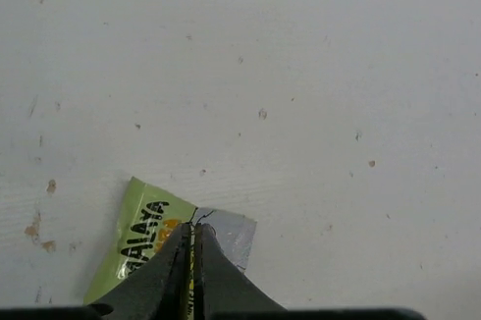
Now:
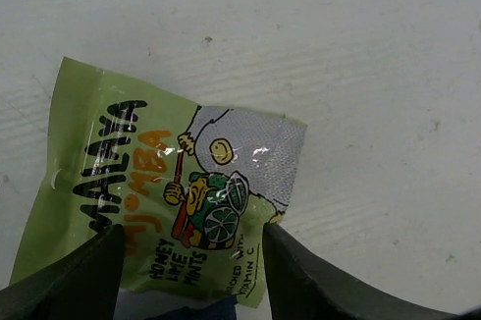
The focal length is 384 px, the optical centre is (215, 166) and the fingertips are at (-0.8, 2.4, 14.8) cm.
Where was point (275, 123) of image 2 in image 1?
[239, 220]
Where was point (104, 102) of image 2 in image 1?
[144, 201]
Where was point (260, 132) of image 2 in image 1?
[231, 224]
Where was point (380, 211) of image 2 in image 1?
[299, 278]
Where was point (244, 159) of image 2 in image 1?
[222, 239]
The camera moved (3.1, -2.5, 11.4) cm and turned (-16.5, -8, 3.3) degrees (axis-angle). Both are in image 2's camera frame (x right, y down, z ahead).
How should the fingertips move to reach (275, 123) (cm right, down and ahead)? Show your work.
In image 1: (239, 220)
Lens distortion: small
With the camera's turn undone = (239, 220) rotated by (16.5, 8, -3.3) degrees = (294, 105)
Shift in x = 294 - 275 = 19 px
Pixels from centre = 294 - 215 = 79 px
Depth = (focal length × move right - pixels from centre × move ahead) / shift = (384 × 3.1 - 79 × 11.4) / 19 = (1190.4 - 900.6) / 19 = 289.8 / 19 = 15.3 cm
Right of the camera = (x - centre x) × depth / focal length = (275 - 215) × 15.3 / 384 = 2.4 cm
Down from the camera = (y - centre y) × depth / focal length = (123 - 166) × 15.3 / 384 = -1.7 cm
From the fingertips = (right, down, depth) - fingertips = (2.4, -1.7, 15.3) - (-0.8, 2.4, 14.8) = (3.2, -4.1, 0.5) cm
Between the fingers? no
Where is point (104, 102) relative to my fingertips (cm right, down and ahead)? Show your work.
In image 1: (144, 201)
Lens distortion: small
With the camera's turn undone = (144, 201) rotated by (16.5, 8, -3.3) degrees = (197, 92)
Shift in x = 197 - 104 = 93 px
Pixels from centre = 197 - 215 = -18 px
Depth = (focal length × move right - pixels from centre × move ahead) / shift = (384 × 3.1 - (-18) × 11.4) / 93 = (1190.4 - (-205.2)) / 93 = 1395.6 / 93 = 15.0 cm
Right of the camera = (x - centre x) × depth / focal length = (104 - 215) × 15.0 / 384 = -4.3 cm
Down from the camera = (y - centre y) × depth / focal length = (102 - 166) × 15.0 / 384 = -2.5 cm
From the fingertips = (right, down, depth) - fingertips = (-4.3, -2.5, 15.0) - (-0.8, 2.4, 14.8) = (-3.5, -4.9, 0.2) cm
Between the fingers? no
